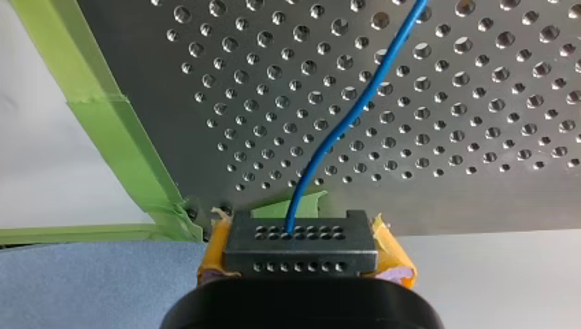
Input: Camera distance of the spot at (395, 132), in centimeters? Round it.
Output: Estimated at 26 centimeters.
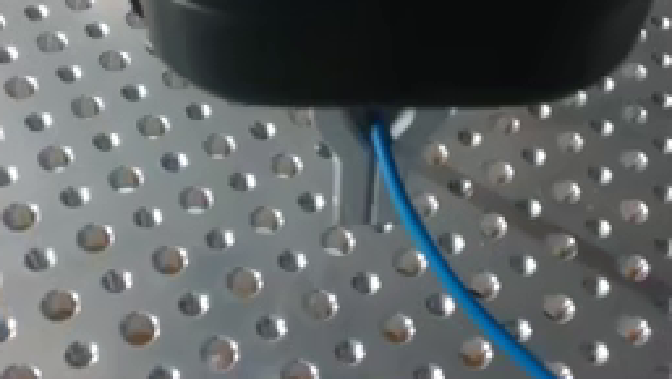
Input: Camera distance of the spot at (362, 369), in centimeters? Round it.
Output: Estimated at 19 centimeters.
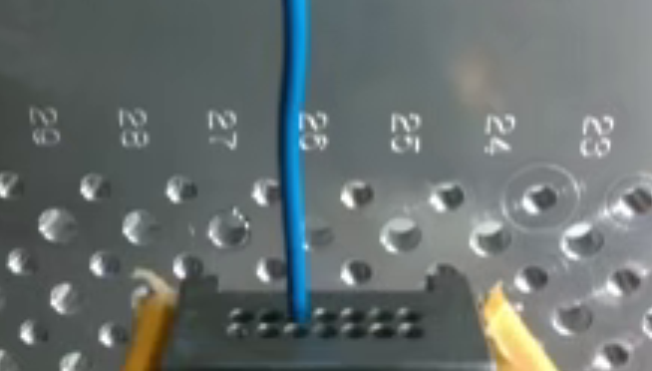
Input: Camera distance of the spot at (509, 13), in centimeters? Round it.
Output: Estimated at 18 centimeters.
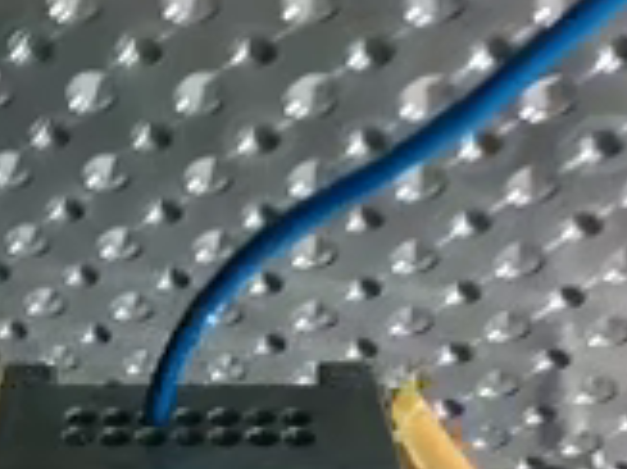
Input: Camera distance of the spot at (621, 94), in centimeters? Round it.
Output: Estimated at 20 centimeters.
